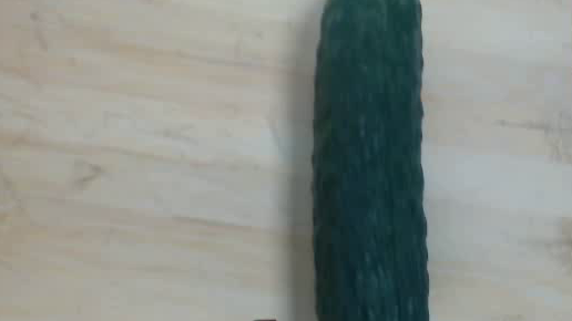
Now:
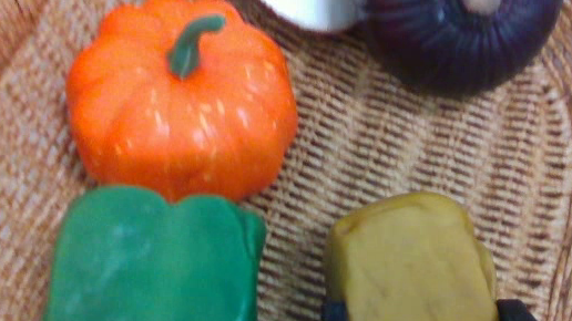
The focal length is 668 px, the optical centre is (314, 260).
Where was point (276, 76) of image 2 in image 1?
out of view
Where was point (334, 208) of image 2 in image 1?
out of view
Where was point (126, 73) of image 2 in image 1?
out of view
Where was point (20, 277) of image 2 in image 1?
out of view
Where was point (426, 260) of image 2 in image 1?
out of view
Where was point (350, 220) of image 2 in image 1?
out of view
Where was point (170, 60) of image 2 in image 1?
out of view
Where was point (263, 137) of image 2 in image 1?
out of view
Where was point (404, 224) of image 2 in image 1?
out of view
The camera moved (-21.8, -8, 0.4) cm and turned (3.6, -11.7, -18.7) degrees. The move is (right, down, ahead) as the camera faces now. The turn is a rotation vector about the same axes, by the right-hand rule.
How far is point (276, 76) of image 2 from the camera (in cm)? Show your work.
Match in image 1: out of view, so can't triangulate
Estimated depth ≈ 23.8 cm
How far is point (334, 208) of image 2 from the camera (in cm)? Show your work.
Match in image 1: out of view, so can't triangulate
Estimated depth ≈ 27.2 cm
